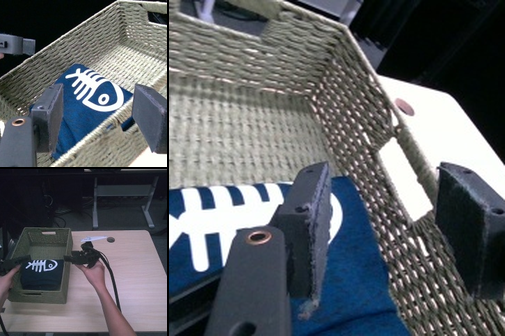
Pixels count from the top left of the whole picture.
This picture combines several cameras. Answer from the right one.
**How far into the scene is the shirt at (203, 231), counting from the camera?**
approx. 20 cm

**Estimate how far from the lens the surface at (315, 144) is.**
approx. 38 cm

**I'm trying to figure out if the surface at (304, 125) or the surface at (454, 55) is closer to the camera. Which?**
the surface at (304, 125)

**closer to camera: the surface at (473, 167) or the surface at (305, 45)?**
the surface at (305, 45)

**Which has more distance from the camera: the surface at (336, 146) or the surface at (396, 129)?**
the surface at (336, 146)

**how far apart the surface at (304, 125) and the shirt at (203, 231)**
approx. 22 cm

